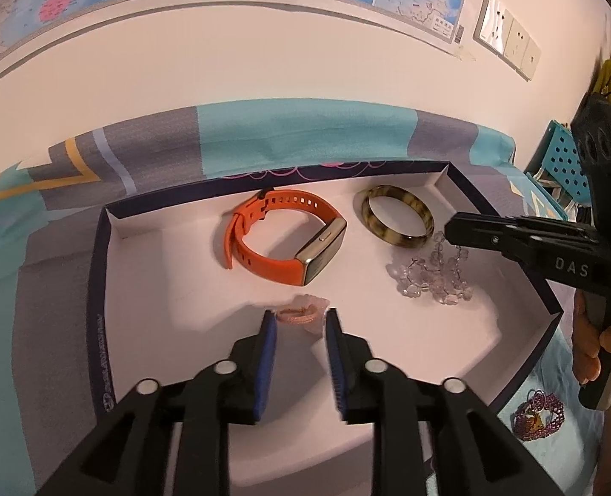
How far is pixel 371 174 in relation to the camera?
0.198 meters

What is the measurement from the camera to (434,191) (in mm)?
237

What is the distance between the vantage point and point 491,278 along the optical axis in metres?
0.180

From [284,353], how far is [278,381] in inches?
0.58

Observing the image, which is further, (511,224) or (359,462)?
(511,224)

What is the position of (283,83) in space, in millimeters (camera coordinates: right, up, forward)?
(-19, 152, 206)

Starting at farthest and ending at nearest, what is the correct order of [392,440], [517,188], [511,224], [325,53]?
[517,188]
[325,53]
[511,224]
[392,440]

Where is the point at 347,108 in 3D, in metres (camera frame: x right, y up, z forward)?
(0.044, 0.144, 0.239)

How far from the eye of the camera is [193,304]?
12.7cm

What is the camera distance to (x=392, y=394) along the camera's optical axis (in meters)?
0.063

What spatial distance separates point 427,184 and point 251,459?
26.3 cm

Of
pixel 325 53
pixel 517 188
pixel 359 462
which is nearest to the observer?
pixel 359 462

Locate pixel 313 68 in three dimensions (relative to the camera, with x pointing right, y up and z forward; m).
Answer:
(0.008, 0.169, 0.204)

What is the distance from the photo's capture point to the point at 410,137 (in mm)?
292

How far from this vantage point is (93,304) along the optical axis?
0.090m

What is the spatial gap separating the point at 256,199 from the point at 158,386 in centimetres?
12.3

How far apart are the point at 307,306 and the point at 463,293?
11.9 centimetres

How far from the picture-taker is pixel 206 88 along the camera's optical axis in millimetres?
180

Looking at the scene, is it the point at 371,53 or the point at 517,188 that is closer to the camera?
the point at 371,53

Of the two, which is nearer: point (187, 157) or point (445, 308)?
point (445, 308)

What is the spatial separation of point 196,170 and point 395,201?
6.96 inches

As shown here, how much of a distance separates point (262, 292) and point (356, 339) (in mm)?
62

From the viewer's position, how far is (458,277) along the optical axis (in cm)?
17.1
